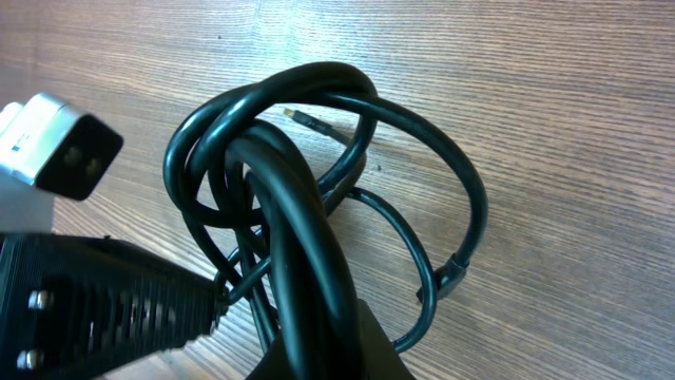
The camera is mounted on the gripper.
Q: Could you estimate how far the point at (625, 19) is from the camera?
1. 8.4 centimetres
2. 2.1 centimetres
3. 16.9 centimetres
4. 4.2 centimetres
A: 3. 16.9 centimetres
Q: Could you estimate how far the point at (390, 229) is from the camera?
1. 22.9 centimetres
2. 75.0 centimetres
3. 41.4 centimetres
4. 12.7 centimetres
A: 1. 22.9 centimetres
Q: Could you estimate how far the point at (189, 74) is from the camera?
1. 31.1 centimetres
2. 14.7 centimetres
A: 1. 31.1 centimetres
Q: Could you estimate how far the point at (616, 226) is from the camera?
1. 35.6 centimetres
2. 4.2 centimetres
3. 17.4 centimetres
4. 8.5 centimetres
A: 3. 17.4 centimetres
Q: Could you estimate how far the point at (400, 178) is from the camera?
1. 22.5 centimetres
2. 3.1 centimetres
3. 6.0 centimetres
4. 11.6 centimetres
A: 1. 22.5 centimetres
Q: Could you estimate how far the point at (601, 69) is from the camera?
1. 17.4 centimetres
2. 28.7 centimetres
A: 1. 17.4 centimetres
